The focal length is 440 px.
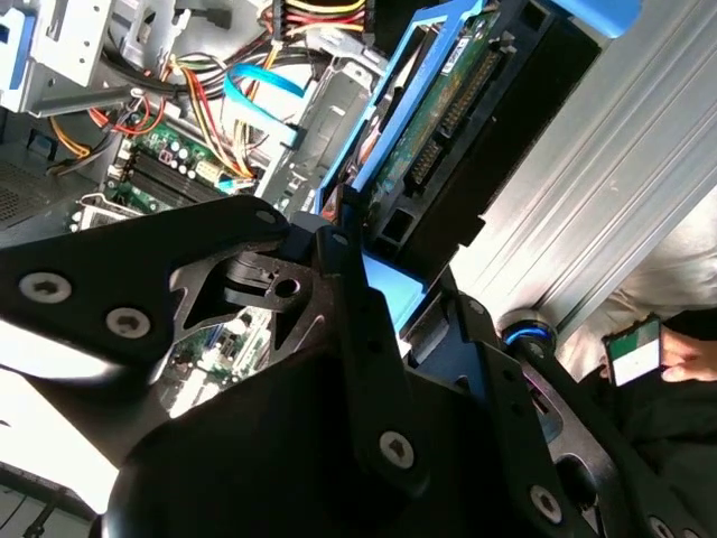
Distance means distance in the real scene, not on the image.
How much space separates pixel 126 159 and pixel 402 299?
370 millimetres

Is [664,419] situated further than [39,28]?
Yes

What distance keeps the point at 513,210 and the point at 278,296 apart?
1.270 ft

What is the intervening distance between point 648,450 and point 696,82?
581 millimetres

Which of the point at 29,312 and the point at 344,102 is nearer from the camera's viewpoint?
the point at 29,312

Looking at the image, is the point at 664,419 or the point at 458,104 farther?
the point at 664,419

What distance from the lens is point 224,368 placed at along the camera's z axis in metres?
0.525

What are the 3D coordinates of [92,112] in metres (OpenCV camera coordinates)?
(-0.223, -0.130, 0.370)

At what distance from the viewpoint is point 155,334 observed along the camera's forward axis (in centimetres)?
6.8

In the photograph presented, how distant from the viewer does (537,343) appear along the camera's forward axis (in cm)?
12.4

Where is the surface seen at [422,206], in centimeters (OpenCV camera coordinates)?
(1.8, -1.7, 12.4)

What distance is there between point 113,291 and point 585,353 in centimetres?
80.2

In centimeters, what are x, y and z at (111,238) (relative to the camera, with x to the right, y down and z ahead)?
(-4.5, -0.5, 8.0)

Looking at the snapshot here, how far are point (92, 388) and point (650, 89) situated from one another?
0.484 m

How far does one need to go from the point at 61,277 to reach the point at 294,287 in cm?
5.5

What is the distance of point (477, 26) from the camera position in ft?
0.381

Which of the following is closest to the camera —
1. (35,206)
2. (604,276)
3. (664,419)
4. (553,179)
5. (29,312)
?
(29,312)

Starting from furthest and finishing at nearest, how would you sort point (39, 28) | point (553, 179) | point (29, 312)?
point (553, 179) → point (39, 28) → point (29, 312)

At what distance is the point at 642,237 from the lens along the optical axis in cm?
45.3

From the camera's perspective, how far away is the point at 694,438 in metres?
0.696

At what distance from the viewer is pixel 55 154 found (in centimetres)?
43.3

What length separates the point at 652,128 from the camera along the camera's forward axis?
1.342 ft

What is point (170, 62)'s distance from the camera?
360 millimetres
